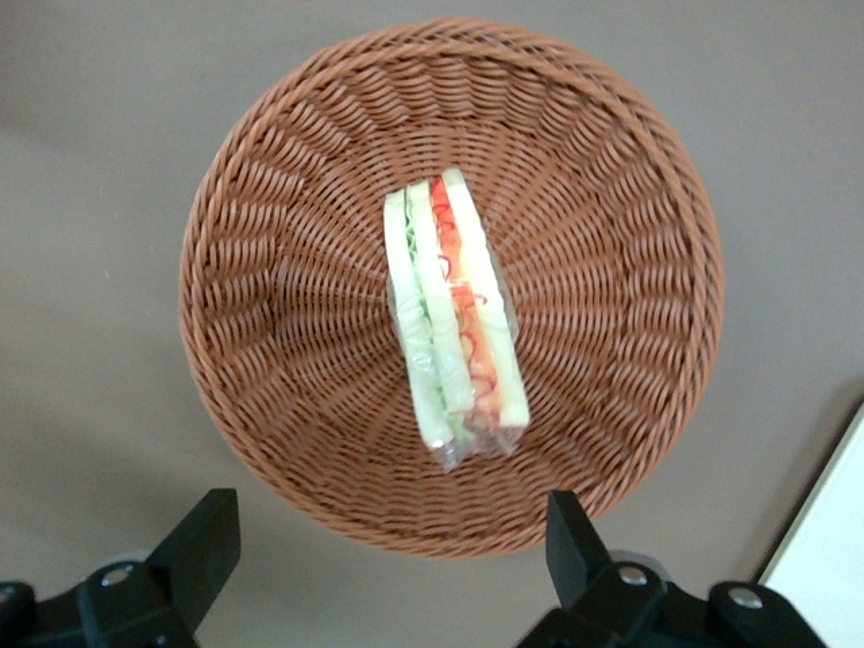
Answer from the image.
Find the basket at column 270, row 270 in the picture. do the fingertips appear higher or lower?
lower
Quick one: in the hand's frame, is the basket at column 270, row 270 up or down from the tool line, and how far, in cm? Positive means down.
-6.2
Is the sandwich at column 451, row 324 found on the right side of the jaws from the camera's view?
yes
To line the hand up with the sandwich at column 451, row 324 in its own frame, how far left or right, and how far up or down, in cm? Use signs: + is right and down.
[2.0, -4.3]
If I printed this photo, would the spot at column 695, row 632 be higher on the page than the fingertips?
no
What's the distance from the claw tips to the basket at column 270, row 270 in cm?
20.5
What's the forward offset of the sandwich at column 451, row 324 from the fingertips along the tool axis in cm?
7.9
